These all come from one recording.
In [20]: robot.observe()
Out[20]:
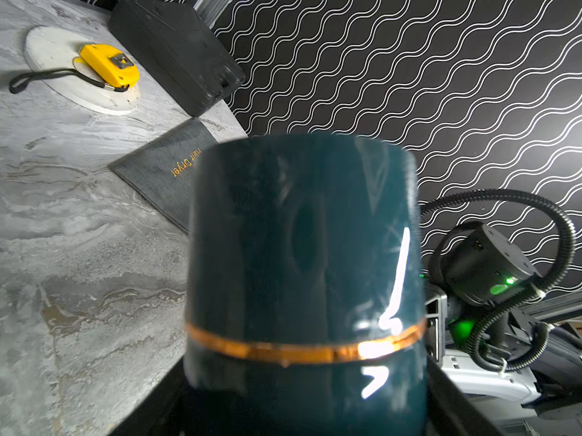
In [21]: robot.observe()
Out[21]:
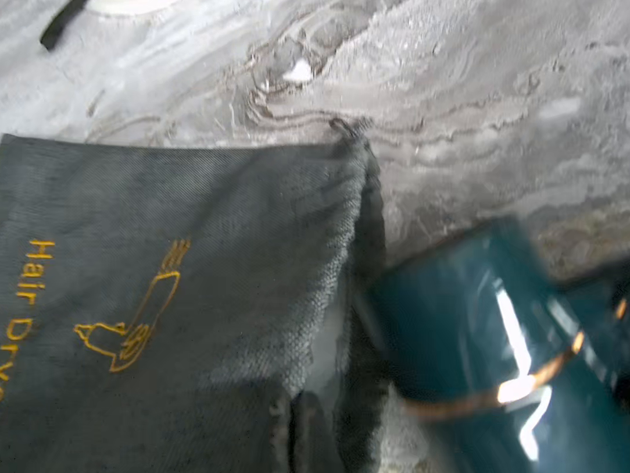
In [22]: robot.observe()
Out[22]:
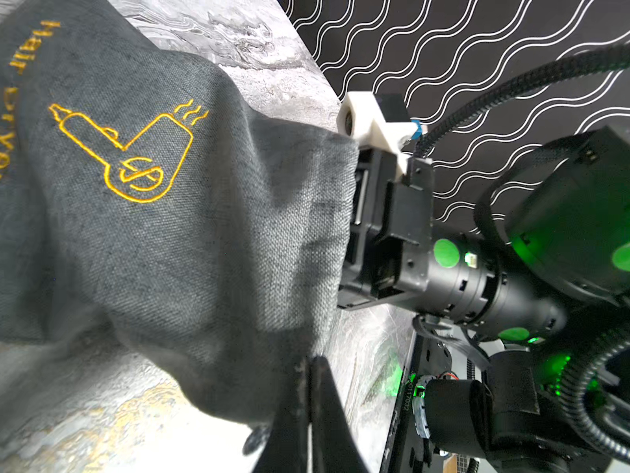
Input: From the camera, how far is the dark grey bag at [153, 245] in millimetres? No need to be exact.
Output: 128
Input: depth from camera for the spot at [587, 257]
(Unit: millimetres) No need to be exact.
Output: 119
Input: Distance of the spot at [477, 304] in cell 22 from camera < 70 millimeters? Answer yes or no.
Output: No
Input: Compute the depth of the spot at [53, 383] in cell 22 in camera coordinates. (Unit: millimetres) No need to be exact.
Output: 131
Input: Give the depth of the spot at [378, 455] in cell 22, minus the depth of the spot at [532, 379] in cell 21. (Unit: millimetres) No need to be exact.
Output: 131
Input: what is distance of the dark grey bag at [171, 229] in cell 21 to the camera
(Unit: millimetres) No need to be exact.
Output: 227
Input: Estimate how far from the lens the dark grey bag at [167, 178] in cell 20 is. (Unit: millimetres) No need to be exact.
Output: 380
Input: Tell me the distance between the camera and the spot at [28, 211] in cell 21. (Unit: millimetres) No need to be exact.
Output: 232
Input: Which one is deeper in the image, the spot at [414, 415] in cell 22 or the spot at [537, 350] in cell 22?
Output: spot at [414, 415] in cell 22
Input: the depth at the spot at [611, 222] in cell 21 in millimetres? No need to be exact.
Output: 236
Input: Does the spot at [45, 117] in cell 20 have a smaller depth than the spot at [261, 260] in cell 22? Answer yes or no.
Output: No
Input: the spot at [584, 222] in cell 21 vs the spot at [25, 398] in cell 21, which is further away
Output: spot at [584, 222] in cell 21
